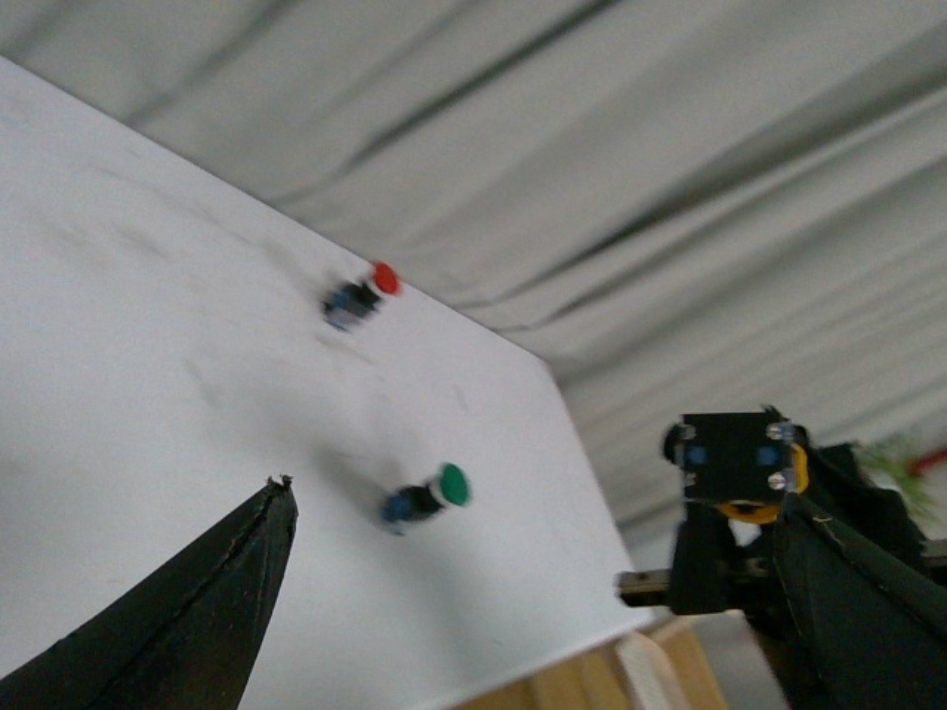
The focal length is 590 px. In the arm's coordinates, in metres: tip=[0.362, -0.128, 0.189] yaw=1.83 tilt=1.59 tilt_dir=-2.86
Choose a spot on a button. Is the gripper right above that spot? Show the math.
Button: at (452, 485)
Going straight down, the gripper lands: below the picture
Gap right in the picture ≈ 0.181 m
Gap up in the picture ≈ 0.297 m
Picture right, in the arm's axes = (cos(yaw), sin(yaw)) = (cos(1.83), sin(1.83)) = (-0.256, 0.967)
Picture up, in the arm's axes = (-sin(yaw), cos(yaw)) = (-0.967, -0.256)
Move = gap right × picture right + gap up × picture up = 0.181 × (-0.256, 0.967) + 0.297 × (-0.967, -0.256) = (-0.334, 0.099) m
New position = tip + move = (0.362, -0.128) + (-0.334, 0.099) = (0.028, -0.029) m
Length of the move = √((-0.334)² + 0.099²) = 0.348 m
Lined up (within 0.02 m)? 0.348 ≥ 0.02, so no
